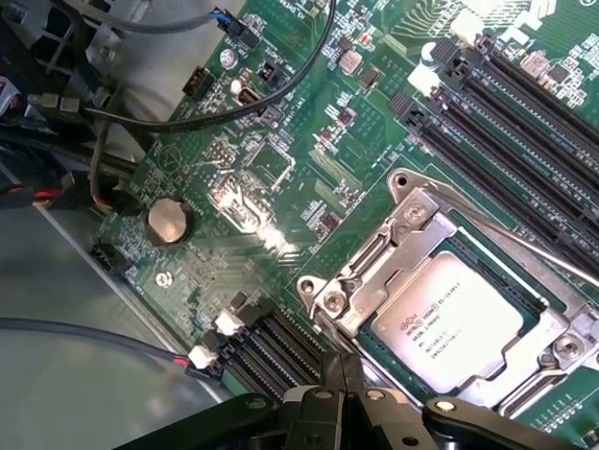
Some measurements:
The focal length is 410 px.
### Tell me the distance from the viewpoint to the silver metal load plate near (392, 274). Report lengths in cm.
Approximately 15.1 cm.

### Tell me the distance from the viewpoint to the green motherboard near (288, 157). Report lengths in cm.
Approximately 16.7 cm.

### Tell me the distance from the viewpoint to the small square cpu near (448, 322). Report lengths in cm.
Approximately 14.7 cm.

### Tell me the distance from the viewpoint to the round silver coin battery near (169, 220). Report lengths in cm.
Approximately 18.1 cm.

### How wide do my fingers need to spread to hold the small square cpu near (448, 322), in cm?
Approximately 4.1 cm.

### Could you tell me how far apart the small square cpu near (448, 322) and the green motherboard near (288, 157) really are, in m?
Approximately 0.089 m.

